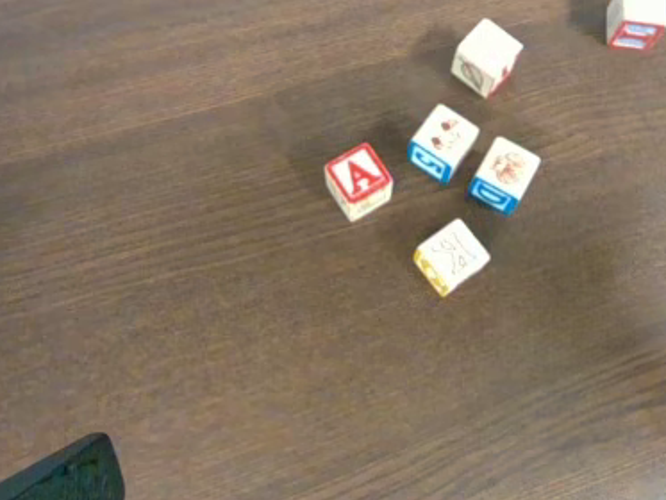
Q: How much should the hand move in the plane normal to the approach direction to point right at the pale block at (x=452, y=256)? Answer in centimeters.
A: Move the gripper 2.5 cm to the right and 7.3 cm down.
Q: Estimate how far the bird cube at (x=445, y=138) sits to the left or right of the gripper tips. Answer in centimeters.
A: It comes to 2.2 cm to the right.
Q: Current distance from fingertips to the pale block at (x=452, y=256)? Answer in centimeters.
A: Something like 24.0 cm.
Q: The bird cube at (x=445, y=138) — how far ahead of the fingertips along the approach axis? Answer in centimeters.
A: About 27.7 cm along the axis.
